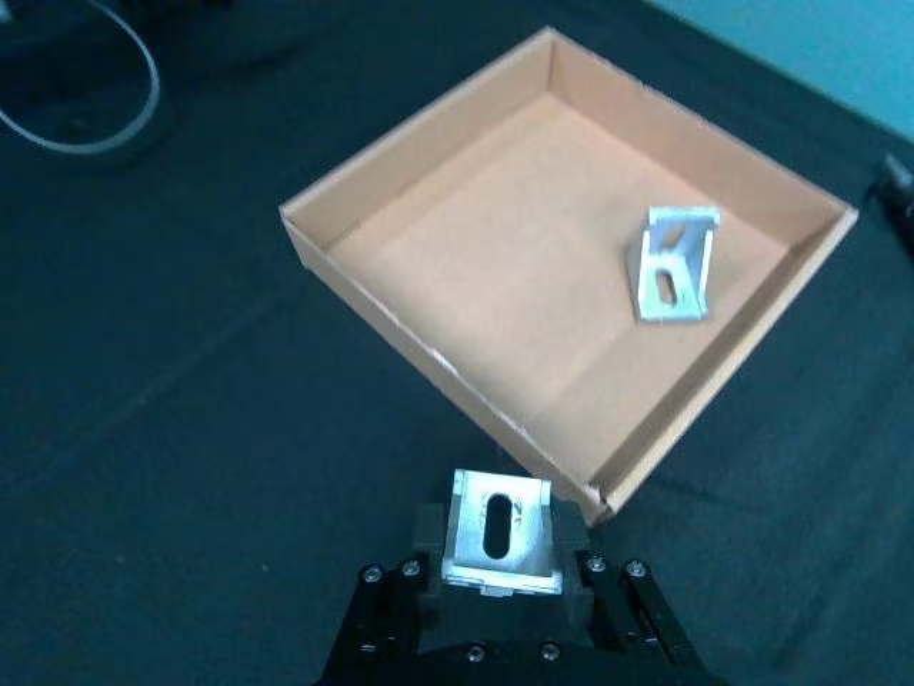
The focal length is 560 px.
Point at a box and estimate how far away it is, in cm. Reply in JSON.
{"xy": [474, 235], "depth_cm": 31.1}
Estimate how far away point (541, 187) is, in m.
0.328
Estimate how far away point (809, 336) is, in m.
0.288
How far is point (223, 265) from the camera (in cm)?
30.3
